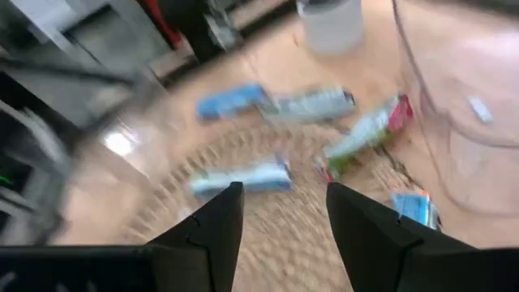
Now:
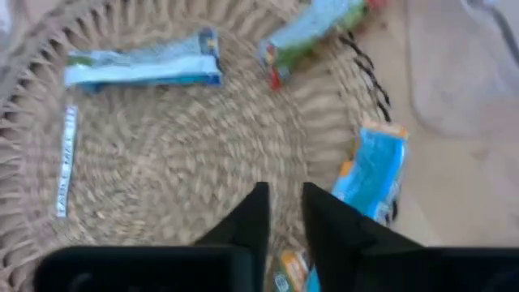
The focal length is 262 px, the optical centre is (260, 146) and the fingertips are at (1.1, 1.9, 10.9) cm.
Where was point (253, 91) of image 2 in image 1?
[315, 192]
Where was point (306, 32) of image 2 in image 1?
[348, 147]
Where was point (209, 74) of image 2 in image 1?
[283, 180]
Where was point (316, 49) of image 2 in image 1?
[359, 159]
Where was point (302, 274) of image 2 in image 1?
out of view
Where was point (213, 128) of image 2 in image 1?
[286, 220]
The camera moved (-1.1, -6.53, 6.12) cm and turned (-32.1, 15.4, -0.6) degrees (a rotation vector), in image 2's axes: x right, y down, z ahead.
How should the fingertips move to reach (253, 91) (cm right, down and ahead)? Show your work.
Match in image 1: (315, 192)
Lens distortion: small
Corrected for the turn = (315, 192) rotated by (32.1, -15.4, 0.6) degrees = (243, 39)
Parallax in y = 39 - 91 = -52 px
Pixels from centre = 39 - 146 = -107 px
Depth = (focal length × move down - pixels from centre × move ahead) / parallax = (262 × (-6.53) - (-107) × 6.12) / (-52) = (-1710.86 - (-654.84)) / (-52) = -1056.02 / (-52) = 20.3 cm
Right of the camera = (x - centre x) × depth / focal length = (253 - 260) × 20.3 / 262 = -0.5 cm
Down from the camera = (y - centre y) × depth / focal length = (91 - 146) × 20.3 / 262 = -4.3 cm
From the fingertips = (right, down, depth) - fingertips = (-0.5, -4.3, 20.3) - (1.1, 1.9, 10.9) = (-1.6, -6.2, 9.4) cm
Would closing now pinch that exact spot? no
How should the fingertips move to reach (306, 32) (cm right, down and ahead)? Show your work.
Match in image 1: (348, 147)
Lens distortion: small
Corrected for the turn = (348, 147) rotated by (32.1, -15.4, 0.6) degrees = (282, -12)
Parallax in y = -12 - 32 = -44 px
Pixels from centre = -12 - 146 = -158 px
Depth = (focal length × move down - pixels from centre × move ahead) / parallax = (262 × (-6.53) - (-158) × 6.12) / (-44) = (-1710.86 - (-966.96)) / (-44) = -743.9 / (-44) = 16.9 cm
Right of the camera = (x - centre x) × depth / focal length = (306 - 260) × 16.9 / 262 = 3.0 cm
Down from the camera = (y - centre y) × depth / focal length = (32 - 146) × 16.9 / 262 = -7.4 cm
From the fingertips = (right, down, depth) - fingertips = (3.0, -7.4, 16.9) - (1.1, 1.9, 10.9) = (1.9, -9.3, 6.0) cm
Would closing now pinch that exact spot? no
